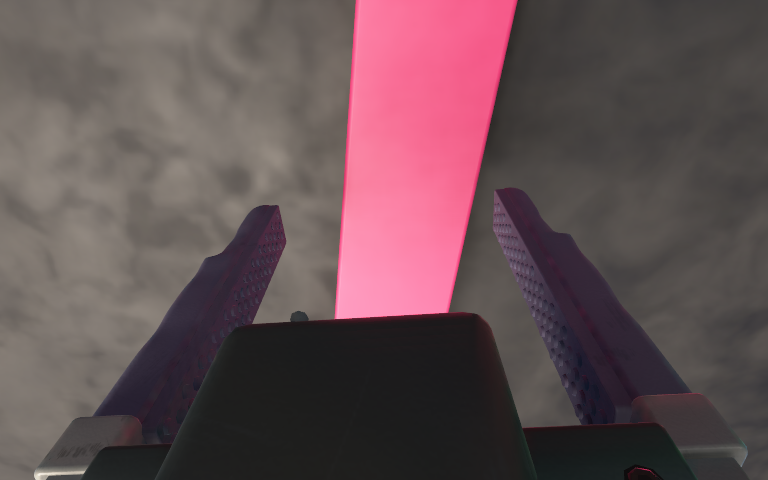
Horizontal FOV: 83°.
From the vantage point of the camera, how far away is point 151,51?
173 millimetres

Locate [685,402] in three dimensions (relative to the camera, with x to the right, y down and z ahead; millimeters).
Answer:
(50, 27, 72)

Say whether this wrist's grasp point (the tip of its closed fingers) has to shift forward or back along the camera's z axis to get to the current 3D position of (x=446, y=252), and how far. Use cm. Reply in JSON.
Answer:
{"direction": "forward", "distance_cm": 2.6}

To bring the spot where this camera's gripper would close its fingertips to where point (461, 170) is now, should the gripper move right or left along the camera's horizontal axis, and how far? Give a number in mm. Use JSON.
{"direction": "right", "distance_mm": 30}

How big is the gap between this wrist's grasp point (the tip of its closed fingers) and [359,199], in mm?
20

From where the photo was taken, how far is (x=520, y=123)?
18.5 cm

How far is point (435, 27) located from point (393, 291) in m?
0.112

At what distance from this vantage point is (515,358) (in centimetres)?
24.8

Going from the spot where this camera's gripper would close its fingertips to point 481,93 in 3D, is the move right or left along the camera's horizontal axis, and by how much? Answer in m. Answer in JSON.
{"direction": "right", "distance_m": 0.035}

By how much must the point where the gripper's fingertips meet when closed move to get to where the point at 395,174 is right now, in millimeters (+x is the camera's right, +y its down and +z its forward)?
(4, -18, 9)

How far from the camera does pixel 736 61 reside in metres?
0.172

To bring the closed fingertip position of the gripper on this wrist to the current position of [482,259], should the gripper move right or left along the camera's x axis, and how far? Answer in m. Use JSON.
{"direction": "right", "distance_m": 0.048}

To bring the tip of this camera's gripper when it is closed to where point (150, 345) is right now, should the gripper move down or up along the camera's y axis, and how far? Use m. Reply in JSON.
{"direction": "down", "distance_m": 0.033}

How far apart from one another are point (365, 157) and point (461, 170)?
39 mm

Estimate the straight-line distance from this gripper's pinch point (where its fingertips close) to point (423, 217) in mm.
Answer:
24

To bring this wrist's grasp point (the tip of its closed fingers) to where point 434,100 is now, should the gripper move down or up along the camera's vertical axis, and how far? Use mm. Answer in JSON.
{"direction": "up", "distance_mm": 43}

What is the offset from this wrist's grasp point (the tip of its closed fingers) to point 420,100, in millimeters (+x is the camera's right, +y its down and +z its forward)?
(13, -43, -5)

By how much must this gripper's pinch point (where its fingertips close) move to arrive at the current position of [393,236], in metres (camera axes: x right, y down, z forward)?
(0.003, 0.008, 0.022)

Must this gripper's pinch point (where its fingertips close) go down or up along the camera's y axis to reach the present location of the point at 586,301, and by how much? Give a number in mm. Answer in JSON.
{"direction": "down", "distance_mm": 23}
